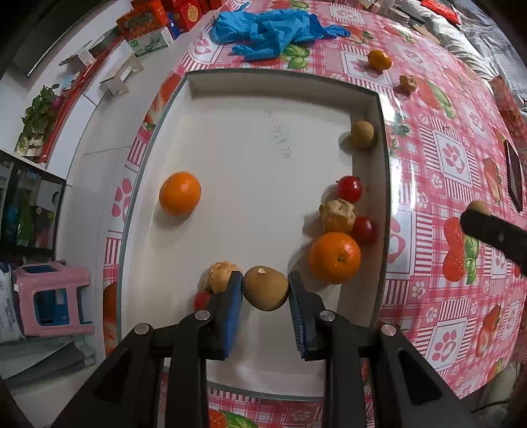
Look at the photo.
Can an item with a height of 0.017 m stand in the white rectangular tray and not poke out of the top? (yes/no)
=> yes
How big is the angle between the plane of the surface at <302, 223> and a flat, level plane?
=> about 0 degrees
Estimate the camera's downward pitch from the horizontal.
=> about 78 degrees
